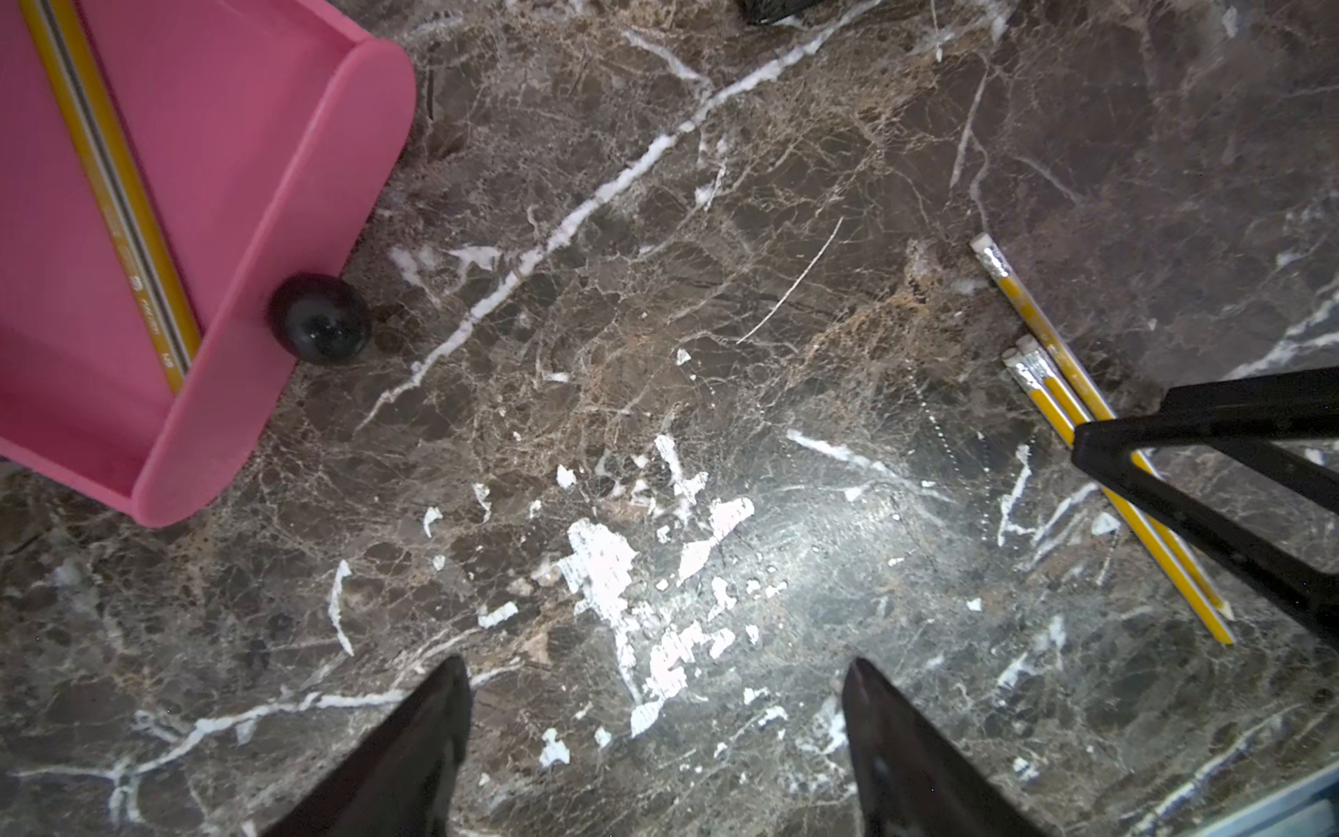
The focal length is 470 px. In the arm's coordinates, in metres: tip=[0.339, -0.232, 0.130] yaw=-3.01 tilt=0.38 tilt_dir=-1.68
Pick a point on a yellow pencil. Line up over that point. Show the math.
Yellow pencil: at (108, 181)
Spot straight below the gripper: (629, 509)
Gap right in the picture ≈ -0.184 m
Gap up in the picture ≈ 0.122 m
Picture right, in the arm's axes = (cos(yaw), sin(yaw)) = (cos(-3.01), sin(-3.01)) = (-0.991, -0.131)
Picture up, in the arm's axes = (-sin(yaw), cos(yaw)) = (0.131, -0.991)
Move = gap right × picture right + gap up × picture up = -0.184 × (-0.991, -0.131) + 0.122 × (0.131, -0.991) = (0.198, -0.097) m
Goal = tip + move = (0.339, -0.232) + (0.198, -0.097) = (0.537, -0.329) m
Length of the move = √(0.198² + (-0.097)²) = 0.220 m
Lined up to begin with (within 0.02 m)? 0.220 ≥ 0.02, so no
